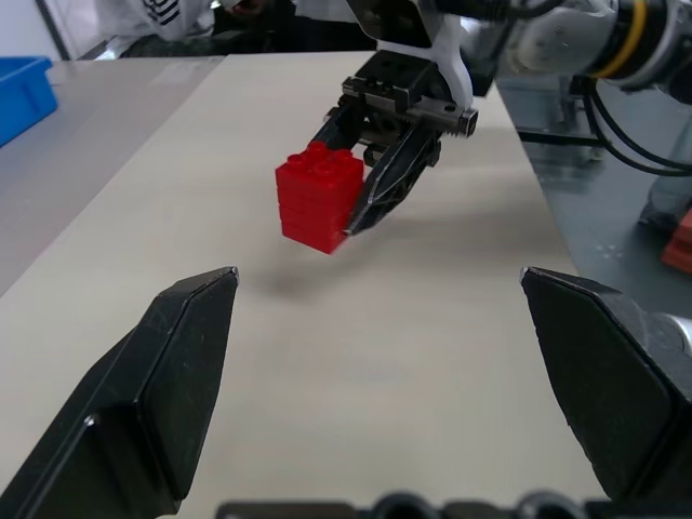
- Who is nearer to the camera, the red cube seen at (317, 199) or the spot at (150, 333)?
= spot at (150, 333)
- Is the spot at (630, 385) further away from the camera than the spot at (136, 25)?
= No
- Measured from the camera, is the spot at (281, 283) farther than the spot at (144, 491)?
= Yes
- What distance is there between the spot at (136, 25) and the red cube seen at (317, 199)? (Unit: centimetres) Just the number.
= 135.0
- Would you say the spot at (344, 188) sits under 30cm away from the camera?
= Yes
- Roughly how far is the spot at (467, 104) from the spot at (281, 283) in the actual scene? (Unit: centimetres) Just the number.
= 15.3
